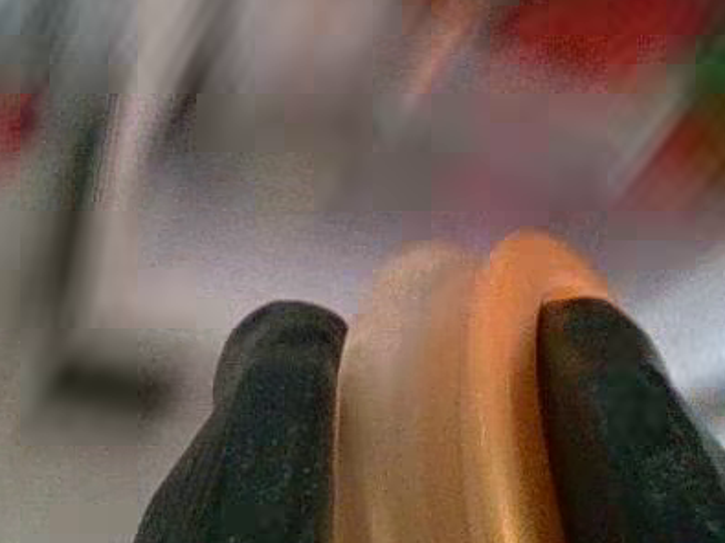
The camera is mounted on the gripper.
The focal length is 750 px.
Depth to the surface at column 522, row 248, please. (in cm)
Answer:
10.3 centimetres.
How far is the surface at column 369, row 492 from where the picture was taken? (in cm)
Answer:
7.7 centimetres.
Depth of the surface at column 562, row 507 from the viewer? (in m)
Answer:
0.067 metres.
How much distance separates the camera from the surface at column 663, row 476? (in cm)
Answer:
5.9 centimetres.
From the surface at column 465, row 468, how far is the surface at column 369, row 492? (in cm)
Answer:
1.2 centimetres.
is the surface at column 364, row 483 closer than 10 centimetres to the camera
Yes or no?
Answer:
Yes.
